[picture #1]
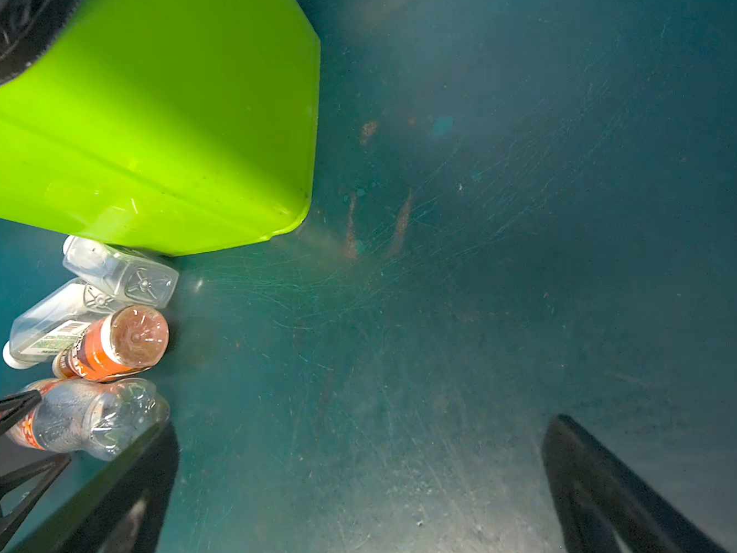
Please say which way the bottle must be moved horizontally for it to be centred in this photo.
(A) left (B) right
(B) right
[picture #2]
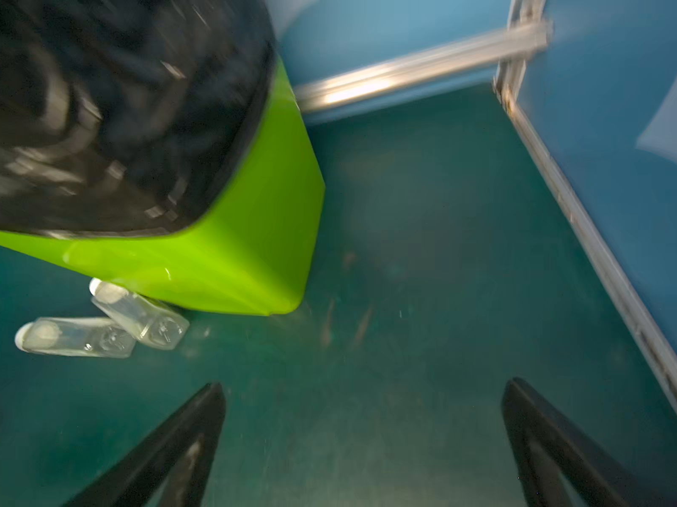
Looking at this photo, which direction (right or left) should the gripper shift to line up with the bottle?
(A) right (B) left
(B) left
